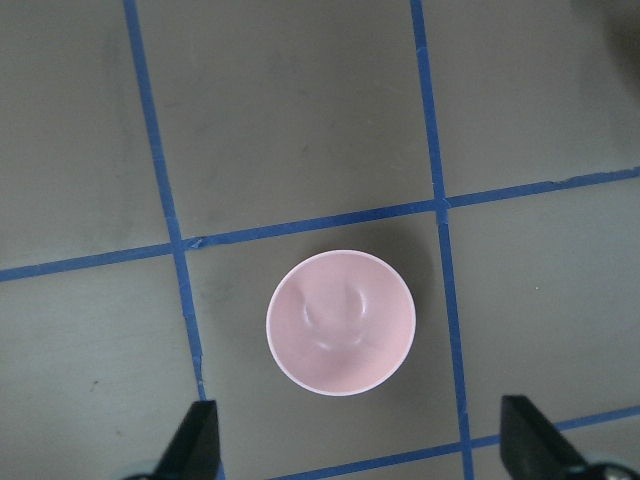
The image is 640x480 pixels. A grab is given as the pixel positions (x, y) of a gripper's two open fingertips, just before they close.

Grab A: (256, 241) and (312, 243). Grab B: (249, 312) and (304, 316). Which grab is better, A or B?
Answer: B

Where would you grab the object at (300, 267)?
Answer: [[340, 333], [386, 386]]

